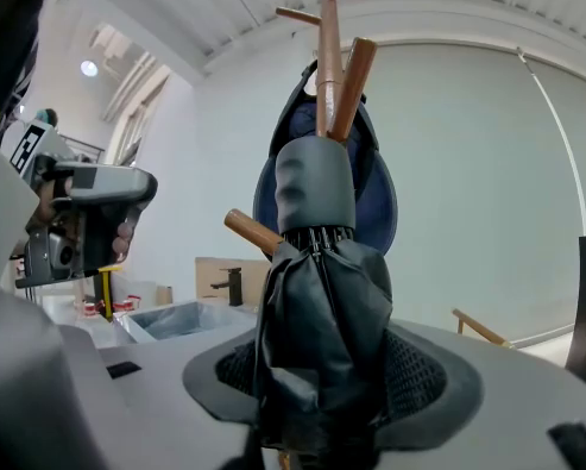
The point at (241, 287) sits 0.88 metres from the camera.
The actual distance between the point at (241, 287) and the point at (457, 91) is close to 1.73 metres.
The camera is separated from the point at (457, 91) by 0.63 metres.
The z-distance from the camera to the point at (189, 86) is 1.56 metres.
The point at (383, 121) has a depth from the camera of 0.87 metres.
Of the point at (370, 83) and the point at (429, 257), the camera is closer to the point at (429, 257).
